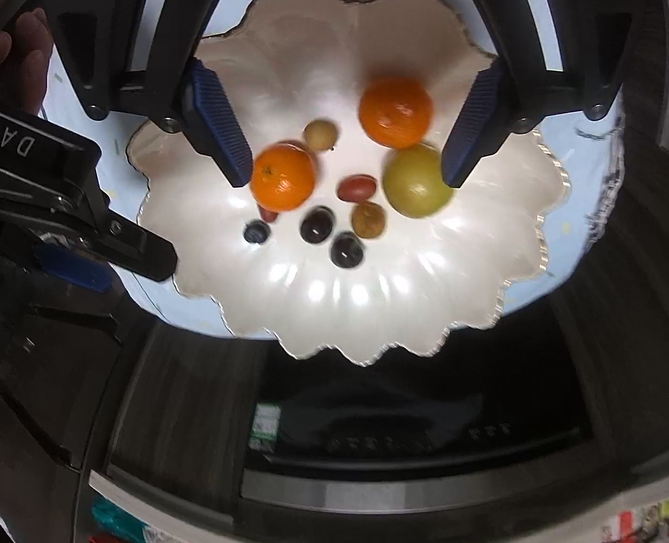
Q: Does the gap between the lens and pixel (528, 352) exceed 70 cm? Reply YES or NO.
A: NO
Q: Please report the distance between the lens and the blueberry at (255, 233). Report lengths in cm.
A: It's 23.1 cm away.
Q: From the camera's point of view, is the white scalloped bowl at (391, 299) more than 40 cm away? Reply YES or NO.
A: NO
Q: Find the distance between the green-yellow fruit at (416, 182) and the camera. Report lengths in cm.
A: 15.5 cm or so.
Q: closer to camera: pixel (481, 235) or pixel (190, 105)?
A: Pixel (190, 105) is the nearer one.
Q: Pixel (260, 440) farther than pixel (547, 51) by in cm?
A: My estimate is 29.3 cm.
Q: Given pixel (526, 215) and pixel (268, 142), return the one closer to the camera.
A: Pixel (526, 215), by the look of it.
